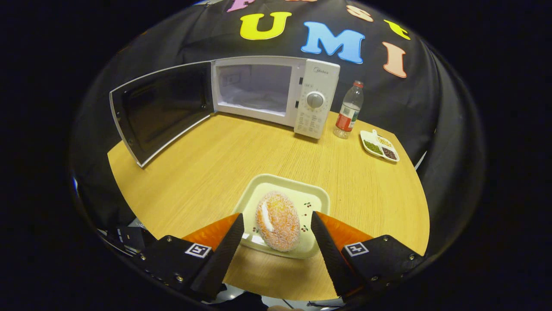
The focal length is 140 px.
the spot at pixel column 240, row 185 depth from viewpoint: 24.6 cm.
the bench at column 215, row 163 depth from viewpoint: 28.0 cm.
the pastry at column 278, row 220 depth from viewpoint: 16.1 cm.
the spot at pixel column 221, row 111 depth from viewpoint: 48.4 cm.
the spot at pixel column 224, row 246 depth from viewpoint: 8.0 cm.
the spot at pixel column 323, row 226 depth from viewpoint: 11.3 cm.
